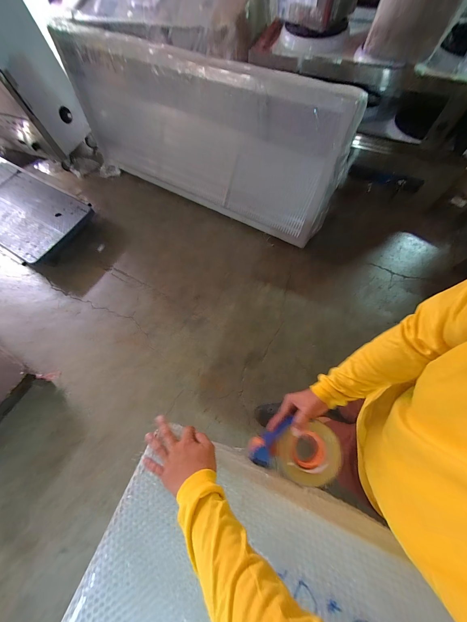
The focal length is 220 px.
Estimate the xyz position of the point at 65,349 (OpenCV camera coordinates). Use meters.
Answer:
(-1.074, 0.244, 1.436)

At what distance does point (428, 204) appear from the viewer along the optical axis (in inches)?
63.17

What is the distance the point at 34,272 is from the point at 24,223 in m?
0.355

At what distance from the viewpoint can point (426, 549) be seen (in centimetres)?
23.6

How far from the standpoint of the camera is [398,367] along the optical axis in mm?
404

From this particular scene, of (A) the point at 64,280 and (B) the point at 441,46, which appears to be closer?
(B) the point at 441,46

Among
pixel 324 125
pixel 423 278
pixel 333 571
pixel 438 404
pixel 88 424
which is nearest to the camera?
pixel 438 404

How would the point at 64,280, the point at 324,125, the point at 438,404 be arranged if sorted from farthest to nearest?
the point at 64,280 > the point at 324,125 > the point at 438,404

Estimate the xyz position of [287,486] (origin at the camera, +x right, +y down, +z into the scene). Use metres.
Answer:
(0.103, 0.337, 0.430)

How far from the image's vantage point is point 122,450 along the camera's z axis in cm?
120.3

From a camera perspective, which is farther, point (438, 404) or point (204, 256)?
point (204, 256)

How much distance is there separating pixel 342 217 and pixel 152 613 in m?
2.015

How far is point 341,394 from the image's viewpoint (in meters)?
0.466

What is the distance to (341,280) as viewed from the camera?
1.583 meters

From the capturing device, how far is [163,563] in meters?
0.388

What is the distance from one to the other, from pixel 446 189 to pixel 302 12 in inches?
55.13

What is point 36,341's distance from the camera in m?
1.445

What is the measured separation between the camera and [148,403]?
1.272 m

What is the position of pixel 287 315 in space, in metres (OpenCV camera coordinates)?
(0.306, 0.024, 1.283)

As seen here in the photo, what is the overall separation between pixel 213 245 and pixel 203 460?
1458 mm

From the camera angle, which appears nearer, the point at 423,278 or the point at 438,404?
the point at 438,404

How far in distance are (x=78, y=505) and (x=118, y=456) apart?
27.5cm

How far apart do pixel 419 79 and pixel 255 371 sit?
1901 millimetres
